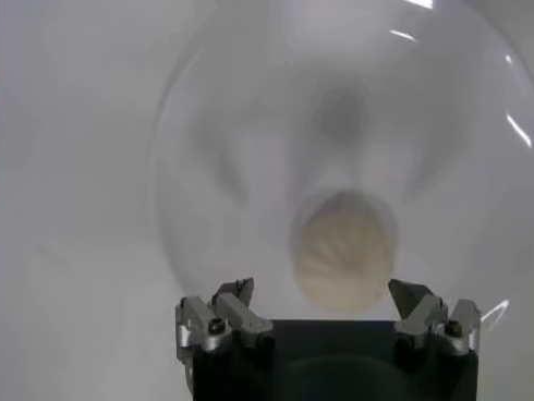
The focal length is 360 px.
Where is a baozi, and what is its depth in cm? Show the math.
Location: (344, 255)
Edges: (306, 295), (384, 217)
Span in the image = sqrt((384 - 306)**2 + (295 - 217)**2) = 110 px
Physical span ~ 9.1 cm
Depth = focal length * physical span / span in the image = 360 * 9.1 / 110 = 29.8 cm
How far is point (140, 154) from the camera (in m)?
0.28
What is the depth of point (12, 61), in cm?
26.6
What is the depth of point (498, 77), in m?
0.29
